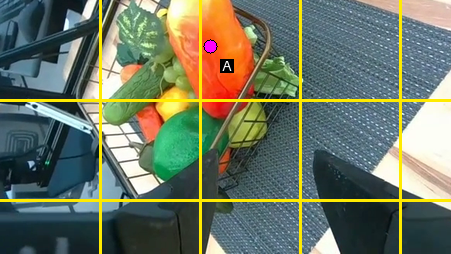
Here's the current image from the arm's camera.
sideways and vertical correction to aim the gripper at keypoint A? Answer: 0.036 metres left / 0.039 metres up
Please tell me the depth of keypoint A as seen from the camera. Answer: 0.185 metres
